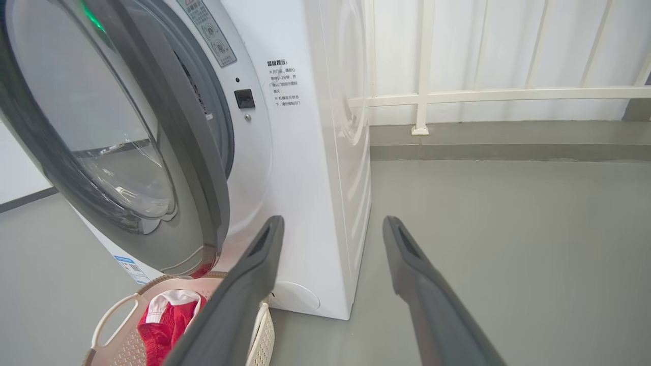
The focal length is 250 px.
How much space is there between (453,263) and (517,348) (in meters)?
0.191

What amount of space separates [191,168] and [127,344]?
0.424 m

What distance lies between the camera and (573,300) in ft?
1.456

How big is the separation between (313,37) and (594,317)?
2.119 feet

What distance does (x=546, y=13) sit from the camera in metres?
0.714

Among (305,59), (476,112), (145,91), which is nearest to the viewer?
(145,91)

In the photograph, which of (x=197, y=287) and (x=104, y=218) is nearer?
(x=104, y=218)

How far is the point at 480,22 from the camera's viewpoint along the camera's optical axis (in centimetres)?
77.9

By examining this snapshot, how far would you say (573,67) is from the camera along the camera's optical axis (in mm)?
782

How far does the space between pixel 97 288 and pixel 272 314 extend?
52.1cm

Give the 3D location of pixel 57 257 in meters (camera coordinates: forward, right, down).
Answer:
(0.765, -0.875, 0.245)

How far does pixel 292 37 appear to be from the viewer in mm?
223

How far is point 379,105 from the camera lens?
3.087ft

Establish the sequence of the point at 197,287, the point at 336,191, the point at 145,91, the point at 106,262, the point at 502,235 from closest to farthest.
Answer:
the point at 145,91
the point at 336,191
the point at 197,287
the point at 502,235
the point at 106,262

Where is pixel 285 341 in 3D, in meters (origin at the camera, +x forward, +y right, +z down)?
(0.468, -0.075, 0.302)

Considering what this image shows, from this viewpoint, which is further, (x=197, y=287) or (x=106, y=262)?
(x=106, y=262)

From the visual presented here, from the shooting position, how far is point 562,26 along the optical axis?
0.730 meters

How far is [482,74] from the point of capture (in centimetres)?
86.2

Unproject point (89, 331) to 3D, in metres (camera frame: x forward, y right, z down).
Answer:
(0.538, -0.541, 0.343)

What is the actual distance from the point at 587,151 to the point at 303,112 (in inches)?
42.17

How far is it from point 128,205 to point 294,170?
29.4cm

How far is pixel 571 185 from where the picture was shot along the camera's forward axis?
2.376ft
